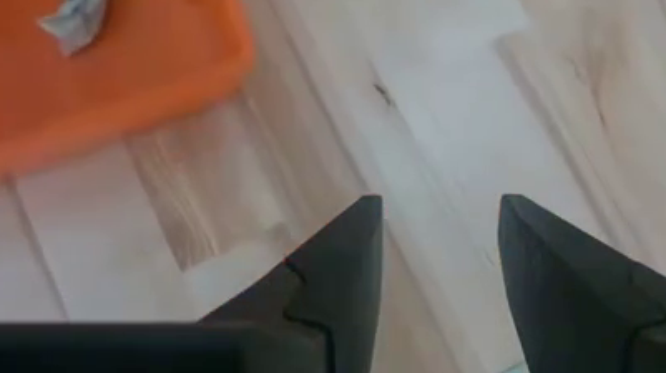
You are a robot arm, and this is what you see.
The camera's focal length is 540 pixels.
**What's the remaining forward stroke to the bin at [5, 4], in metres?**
The bin at [5, 4] is 0.127 metres ahead.

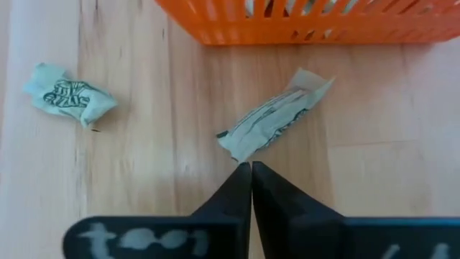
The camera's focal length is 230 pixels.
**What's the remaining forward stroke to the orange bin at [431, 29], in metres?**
The orange bin is 0.010 metres ahead.

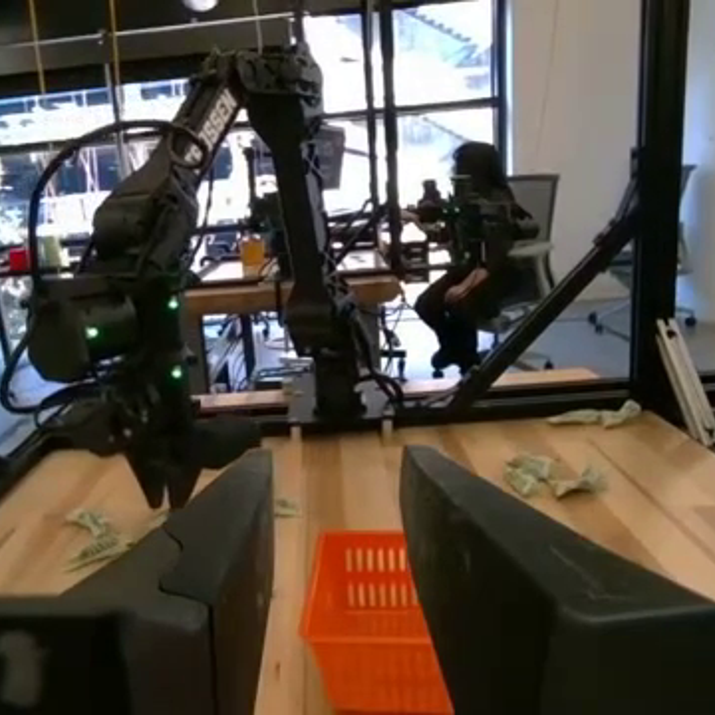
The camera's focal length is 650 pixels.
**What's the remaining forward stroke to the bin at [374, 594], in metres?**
The bin at [374, 594] is 0.256 metres ahead.

